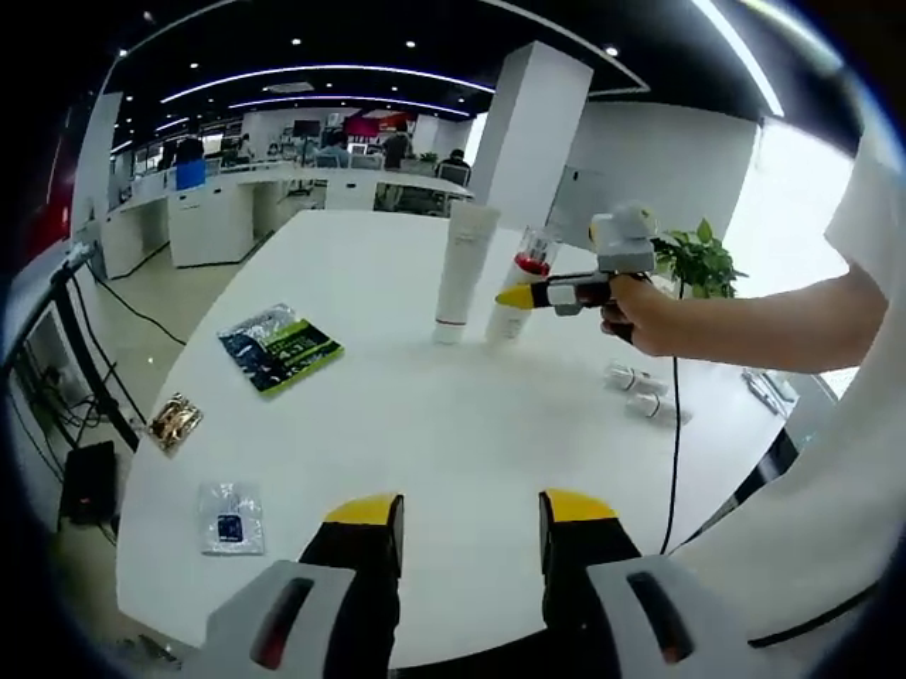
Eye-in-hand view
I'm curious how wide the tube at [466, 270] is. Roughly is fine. 0.05 m
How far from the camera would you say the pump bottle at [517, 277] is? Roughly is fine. 0.34 m
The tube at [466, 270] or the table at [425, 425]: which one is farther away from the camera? the tube
